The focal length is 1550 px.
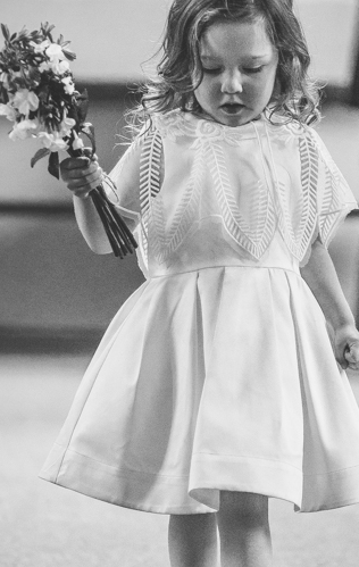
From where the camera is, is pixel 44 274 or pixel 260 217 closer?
pixel 260 217

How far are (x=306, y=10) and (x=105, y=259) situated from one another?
58.1 inches

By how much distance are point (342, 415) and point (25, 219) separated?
17.4 ft

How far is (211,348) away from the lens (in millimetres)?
2001

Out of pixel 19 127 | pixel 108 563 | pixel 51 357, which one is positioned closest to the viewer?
pixel 19 127

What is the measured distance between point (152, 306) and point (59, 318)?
5279 millimetres

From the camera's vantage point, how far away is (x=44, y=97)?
6.49 ft

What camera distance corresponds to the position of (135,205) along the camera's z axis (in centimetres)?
213

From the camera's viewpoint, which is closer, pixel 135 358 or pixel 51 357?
pixel 135 358

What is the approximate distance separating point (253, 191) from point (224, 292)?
15 cm

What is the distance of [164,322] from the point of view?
6.78ft

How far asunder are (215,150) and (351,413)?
0.40 meters

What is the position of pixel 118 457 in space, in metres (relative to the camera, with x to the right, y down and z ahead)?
(-0.08, 0.23, 2.02)

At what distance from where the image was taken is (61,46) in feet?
6.67

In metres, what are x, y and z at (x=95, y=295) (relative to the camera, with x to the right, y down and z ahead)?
(-0.39, 0.06, 7.32)

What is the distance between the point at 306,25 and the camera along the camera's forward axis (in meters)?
7.19

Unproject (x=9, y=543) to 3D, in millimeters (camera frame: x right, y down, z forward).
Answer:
(-330, 505, 3018)

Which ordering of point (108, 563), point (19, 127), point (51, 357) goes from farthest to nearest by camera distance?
point (51, 357), point (108, 563), point (19, 127)

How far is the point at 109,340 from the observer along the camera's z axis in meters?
2.13

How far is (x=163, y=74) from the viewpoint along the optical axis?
213 cm

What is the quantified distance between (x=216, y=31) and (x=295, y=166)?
8.9 inches

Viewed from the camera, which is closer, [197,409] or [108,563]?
[197,409]

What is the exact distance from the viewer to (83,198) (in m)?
2.01
